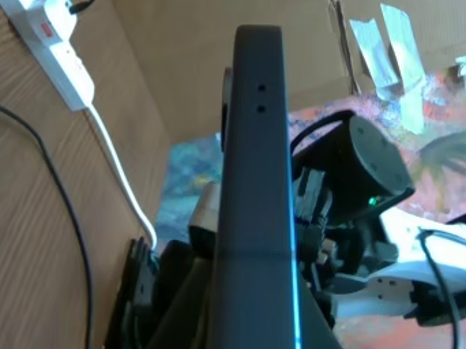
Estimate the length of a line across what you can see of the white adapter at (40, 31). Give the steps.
Actual span ≈ 6.3 cm
Edges: (25, 43), (68, 13)
Span in pixels = sqrt((68 - 25)^2 + (43 - 13)^2) = 52 px
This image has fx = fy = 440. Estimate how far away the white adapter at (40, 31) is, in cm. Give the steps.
Depth = focal length * actual span / span in pixels = 440 * 6.3 / 52 = 53.3 cm
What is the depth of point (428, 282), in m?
0.46
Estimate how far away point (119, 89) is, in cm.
81.5
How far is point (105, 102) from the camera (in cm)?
72.7
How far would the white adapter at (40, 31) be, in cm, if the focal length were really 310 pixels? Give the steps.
Depth = focal length * actual span / span in pixels = 310 * 6.3 / 52 = 37.6 cm
